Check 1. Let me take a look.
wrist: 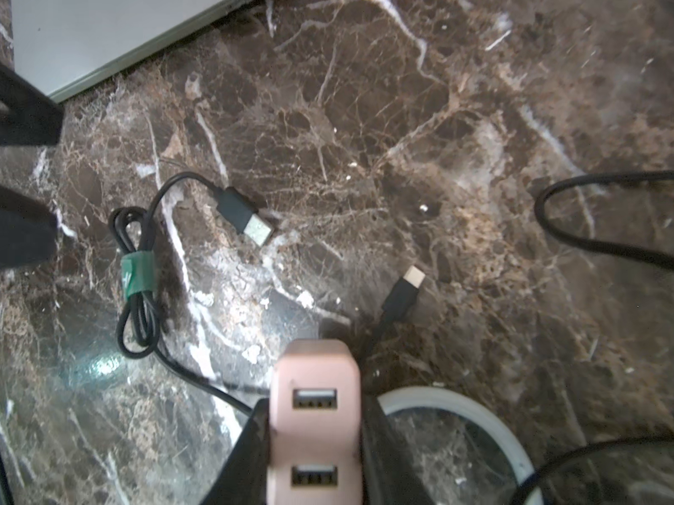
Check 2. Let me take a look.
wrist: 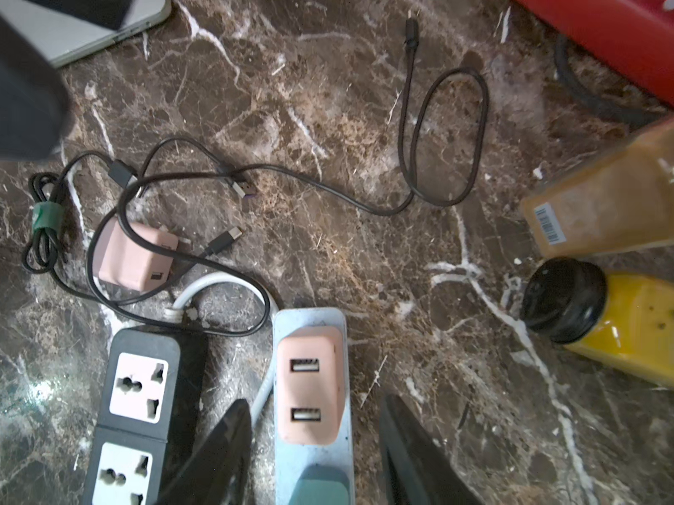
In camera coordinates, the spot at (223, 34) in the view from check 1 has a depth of 6.5 inches.
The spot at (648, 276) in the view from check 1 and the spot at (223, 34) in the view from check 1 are 9.2 inches apart.
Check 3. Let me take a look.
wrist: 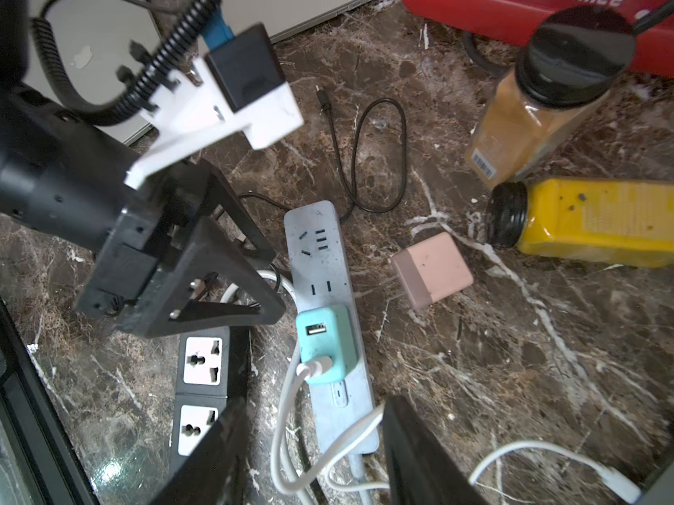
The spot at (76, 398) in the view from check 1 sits 6.4 inches from the camera.
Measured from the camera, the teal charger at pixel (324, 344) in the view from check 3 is 6.5 inches away.
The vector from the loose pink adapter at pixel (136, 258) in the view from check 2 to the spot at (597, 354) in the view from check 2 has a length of 10.7 inches.
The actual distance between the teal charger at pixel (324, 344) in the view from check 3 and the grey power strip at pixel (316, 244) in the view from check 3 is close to 3.3 inches.
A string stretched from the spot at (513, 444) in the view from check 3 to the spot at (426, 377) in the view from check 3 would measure 2.6 inches.
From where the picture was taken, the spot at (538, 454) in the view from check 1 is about 4.8 inches away.
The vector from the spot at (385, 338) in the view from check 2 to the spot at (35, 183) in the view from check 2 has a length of 11.2 inches.
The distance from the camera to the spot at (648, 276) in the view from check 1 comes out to 4.7 inches.
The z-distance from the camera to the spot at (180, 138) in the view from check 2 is 8.4 inches.
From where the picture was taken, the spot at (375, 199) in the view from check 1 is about 5.5 inches away.
